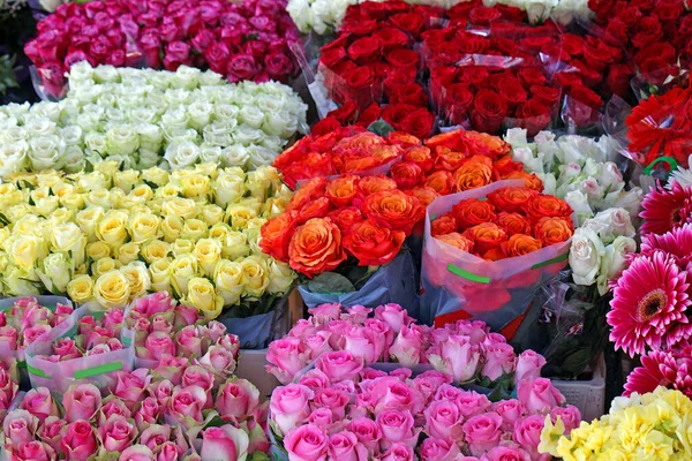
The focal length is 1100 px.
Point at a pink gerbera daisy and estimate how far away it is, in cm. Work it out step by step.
Pixel: (649, 305)
Endpoints: (632, 355), (664, 254)
Size in the image = √((664 - 632)² + (355 - 254)²) = 106 px
Real size ≈ 11.6 cm
Distance from the camera = focal length × real size / size in the image = 1100 × 11.6 / 106 = 120.4 cm
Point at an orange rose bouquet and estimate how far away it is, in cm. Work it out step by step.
Pixel: (491, 252)
Endpoints: (421, 315), (556, 197)
Size in the image = √((556 - 421)² + (315 - 197)²) = 179 px
Real size ≈ 22.1 cm
Distance from the camera = focal length × real size / size in the image = 1100 × 22.1 / 179 = 135.8 cm
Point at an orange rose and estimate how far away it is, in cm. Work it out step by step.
Pixel: (373, 243)
Endpoints: (344, 242), (401, 244)
Size in the image = √((401 - 344)² + (244 - 242)²) = 57 px
Real size ≈ 7.1 cm
Distance from the camera = focal length × real size / size in the image = 1100 × 7.1 / 57 = 137.0 cm
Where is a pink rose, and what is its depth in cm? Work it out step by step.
Pixel: (290, 406)
Endpoints: (278, 428), (301, 385)
Size in the image = √((301 - 278)² + (428 - 385)²) = 49 px
Real size ≈ 5.1 cm
Distance from the camera = focal length × real size / size in the image = 1100 × 5.1 / 49 = 114.5 cm
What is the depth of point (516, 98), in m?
1.74
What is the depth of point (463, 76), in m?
1.79
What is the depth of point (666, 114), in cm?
156.2
